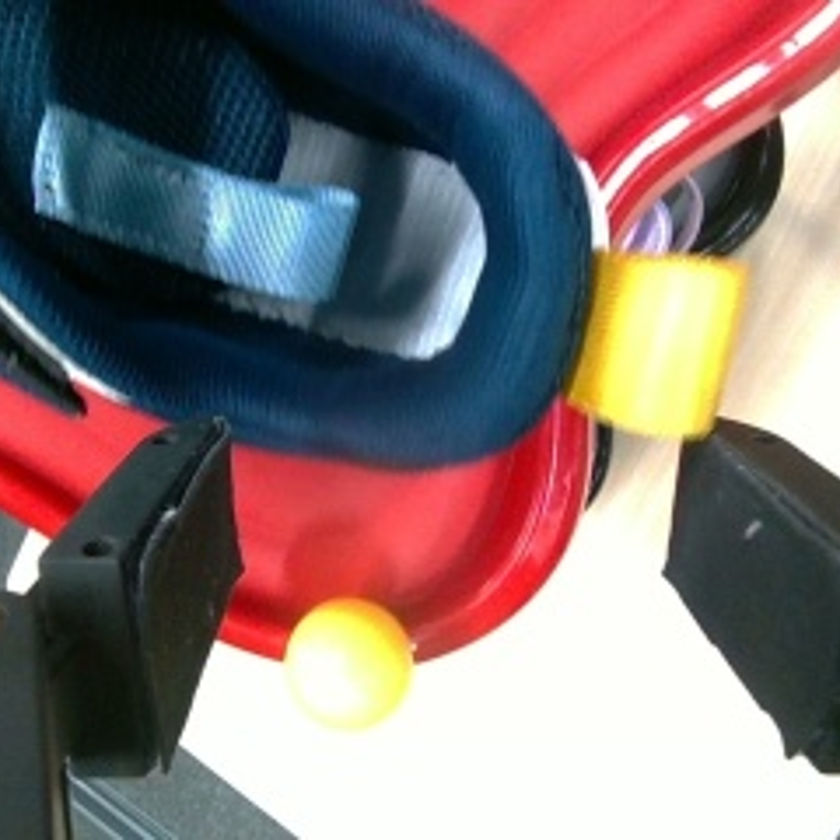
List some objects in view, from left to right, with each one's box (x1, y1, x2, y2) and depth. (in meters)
1. orange ball: [284, 598, 413, 732]; 0.172 m
2. yellow block: [567, 252, 746, 438]; 0.090 m

